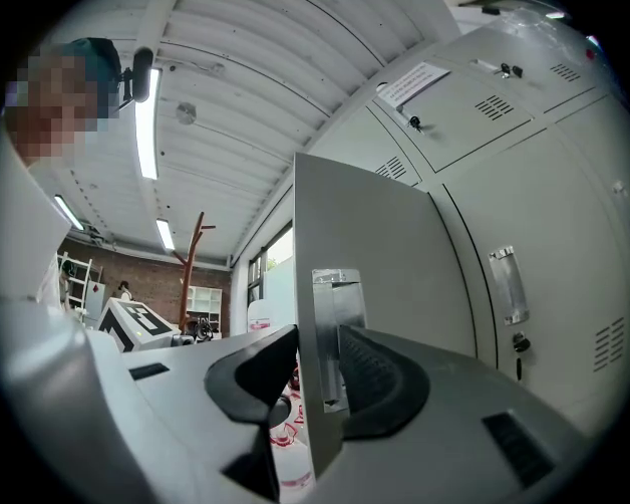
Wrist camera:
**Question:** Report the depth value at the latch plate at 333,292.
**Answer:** approximately 11 cm

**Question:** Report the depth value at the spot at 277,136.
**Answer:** approximately 139 cm

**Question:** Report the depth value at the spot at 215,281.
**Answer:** approximately 376 cm

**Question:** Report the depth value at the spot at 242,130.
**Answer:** approximately 124 cm

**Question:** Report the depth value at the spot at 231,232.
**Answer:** approximately 298 cm

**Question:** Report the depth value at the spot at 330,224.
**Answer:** approximately 13 cm

